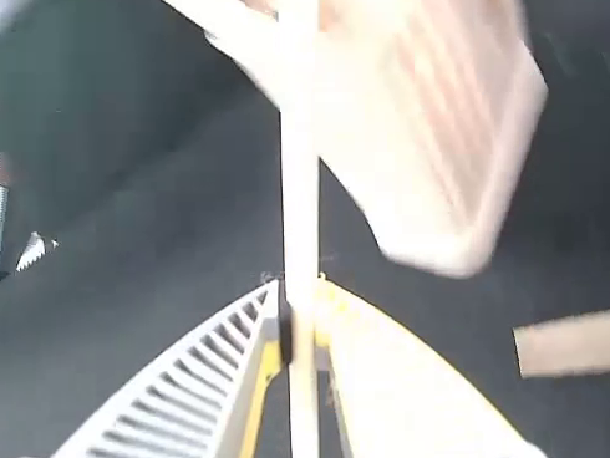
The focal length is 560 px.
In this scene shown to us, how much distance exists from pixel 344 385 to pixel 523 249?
0.27 m

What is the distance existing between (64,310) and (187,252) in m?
0.12

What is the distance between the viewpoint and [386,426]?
0.282ft

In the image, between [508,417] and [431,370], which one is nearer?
[431,370]

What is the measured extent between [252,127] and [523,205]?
0.857 ft

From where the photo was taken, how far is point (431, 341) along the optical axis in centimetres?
32.7

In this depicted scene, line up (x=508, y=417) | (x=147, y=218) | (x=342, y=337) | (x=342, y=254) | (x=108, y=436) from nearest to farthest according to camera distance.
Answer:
(x=108, y=436)
(x=342, y=337)
(x=508, y=417)
(x=342, y=254)
(x=147, y=218)

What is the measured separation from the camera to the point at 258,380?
0.356 ft

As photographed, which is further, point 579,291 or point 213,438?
point 579,291

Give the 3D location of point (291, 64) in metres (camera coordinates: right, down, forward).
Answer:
(-0.003, -0.033, 0.112)

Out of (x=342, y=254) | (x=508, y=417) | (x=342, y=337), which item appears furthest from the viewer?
(x=342, y=254)

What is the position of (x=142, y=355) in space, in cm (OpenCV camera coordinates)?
(-11.5, 8.9, 41.0)

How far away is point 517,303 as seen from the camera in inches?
12.64

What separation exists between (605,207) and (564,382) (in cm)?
11.2

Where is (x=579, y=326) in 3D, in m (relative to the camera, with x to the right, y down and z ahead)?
(0.145, 0.052, 0.300)

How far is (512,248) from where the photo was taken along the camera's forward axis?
342 mm

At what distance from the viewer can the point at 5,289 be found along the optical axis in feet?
1.73

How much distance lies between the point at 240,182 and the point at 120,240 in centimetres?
12.0

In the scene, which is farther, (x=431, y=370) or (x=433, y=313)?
(x=433, y=313)

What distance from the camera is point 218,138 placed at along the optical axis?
1.736ft

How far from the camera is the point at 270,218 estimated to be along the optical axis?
0.44 meters

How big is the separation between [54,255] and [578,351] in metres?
0.44

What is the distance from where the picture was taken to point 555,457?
269 millimetres
